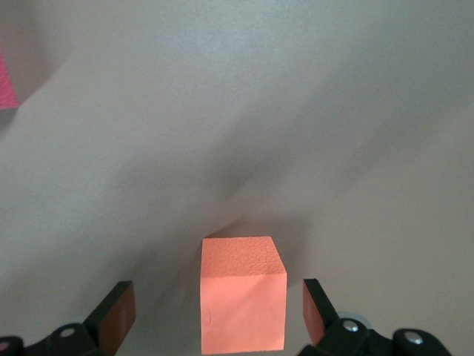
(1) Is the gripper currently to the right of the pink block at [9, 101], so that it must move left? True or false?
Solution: True.
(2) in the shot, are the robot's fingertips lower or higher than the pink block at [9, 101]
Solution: Lower.
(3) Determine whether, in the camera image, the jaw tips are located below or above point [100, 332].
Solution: Above.
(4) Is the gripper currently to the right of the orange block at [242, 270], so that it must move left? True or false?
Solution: False.
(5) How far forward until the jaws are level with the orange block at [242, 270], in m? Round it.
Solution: 0.02 m.
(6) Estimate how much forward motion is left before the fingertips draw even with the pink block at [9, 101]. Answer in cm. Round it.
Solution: 4 cm.
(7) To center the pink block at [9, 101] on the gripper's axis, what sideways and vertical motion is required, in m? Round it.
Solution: 0.14 m left / 0.11 m up.
